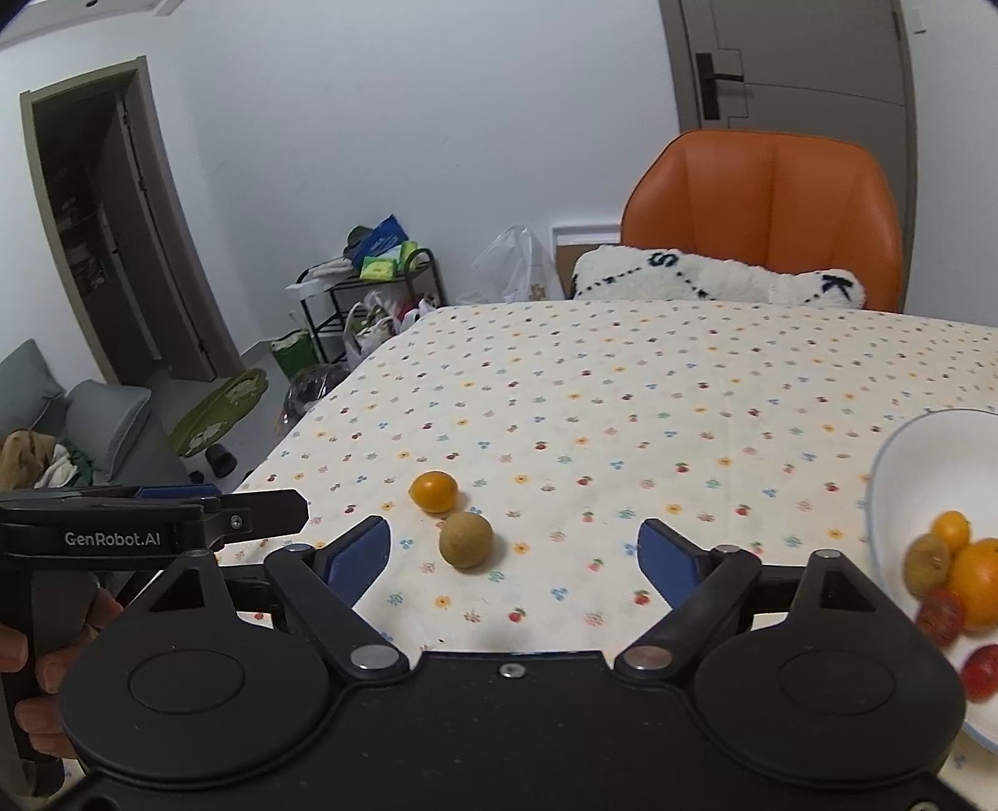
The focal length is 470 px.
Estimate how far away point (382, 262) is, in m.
1.686
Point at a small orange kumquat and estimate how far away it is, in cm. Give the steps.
Location: (434, 491)
Opposite edges: (421, 508), (452, 477)
Size in pixels = sqrt((452 - 421)**2 + (508 - 477)**2) = 44 px
Physical size ~ 2.5 cm
Distance = focal length * physical size / size in pixels = 470 * 2.5 / 44 = 26.7 cm
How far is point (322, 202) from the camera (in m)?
1.824
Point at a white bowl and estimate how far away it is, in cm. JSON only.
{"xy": [899, 462], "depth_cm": 16.9}
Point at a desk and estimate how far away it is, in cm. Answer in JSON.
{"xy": [687, 387], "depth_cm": 30.9}
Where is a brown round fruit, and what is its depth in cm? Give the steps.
Location: (466, 540)
Opposite edges: (466, 511), (466, 571)
Size in pixels = 571 - 511 = 60 px
Physical size ~ 2.9 cm
Distance = focal length * physical size / size in pixels = 470 * 2.9 / 60 = 22.7 cm
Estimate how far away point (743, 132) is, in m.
0.620
